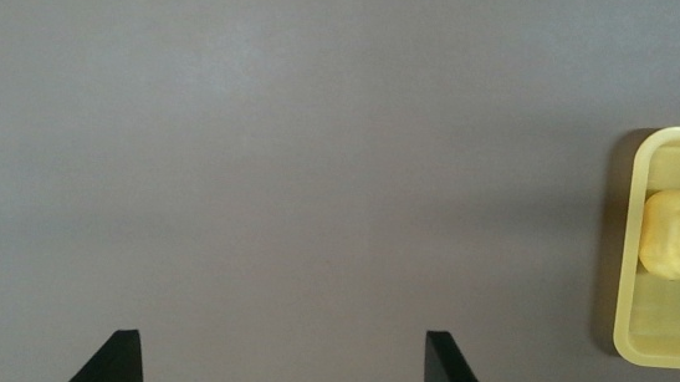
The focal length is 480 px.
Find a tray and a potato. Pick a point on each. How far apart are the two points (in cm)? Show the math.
Tray: at (659, 314), depth ≈ 53.9 cm
Potato: at (674, 234), depth ≈ 48.4 cm
Gap across the image ≈ 9.9 cm
Depth gap = 53.9 - 48.4 = 5.5 cm
Distance = √(gap across the image² + depth gap²) = √(9.9² + 5.5²) = 11.3 cm
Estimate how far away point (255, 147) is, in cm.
57.4
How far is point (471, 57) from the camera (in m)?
0.517
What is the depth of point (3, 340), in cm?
68.8
